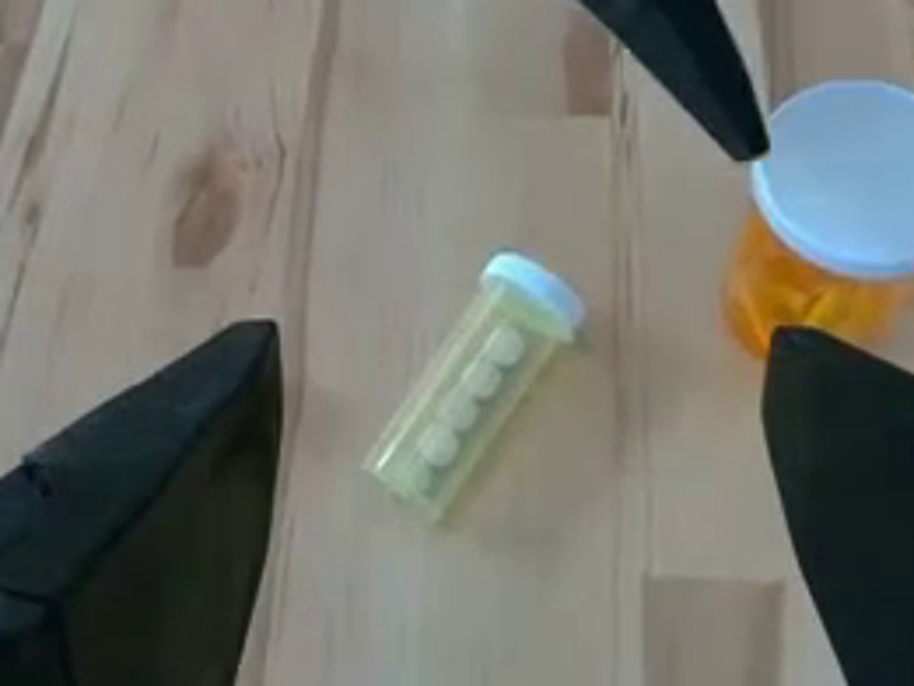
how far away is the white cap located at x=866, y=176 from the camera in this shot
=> Looking through the camera, the white cap located at x=866, y=176 is about 9.2 in away.
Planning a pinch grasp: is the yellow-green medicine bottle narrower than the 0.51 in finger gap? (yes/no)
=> no
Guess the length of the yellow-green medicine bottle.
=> A ruler laid along the yellow-green medicine bottle would read about 2.5 in.
